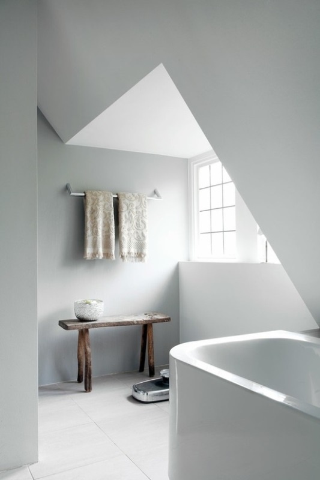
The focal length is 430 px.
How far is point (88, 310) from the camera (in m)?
3.62
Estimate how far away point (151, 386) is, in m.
3.34
